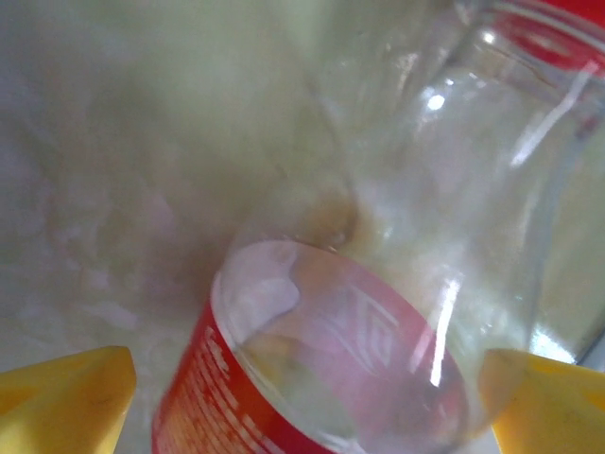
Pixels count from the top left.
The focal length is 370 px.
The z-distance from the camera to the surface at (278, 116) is 90 millimeters.
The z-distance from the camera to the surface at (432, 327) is 132 millimeters.
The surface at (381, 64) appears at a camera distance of 87 millimeters.
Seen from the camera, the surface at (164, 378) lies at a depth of 131 millimeters.
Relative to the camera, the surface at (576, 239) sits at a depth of 121 millimeters.
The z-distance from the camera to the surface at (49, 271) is 104 millimeters.
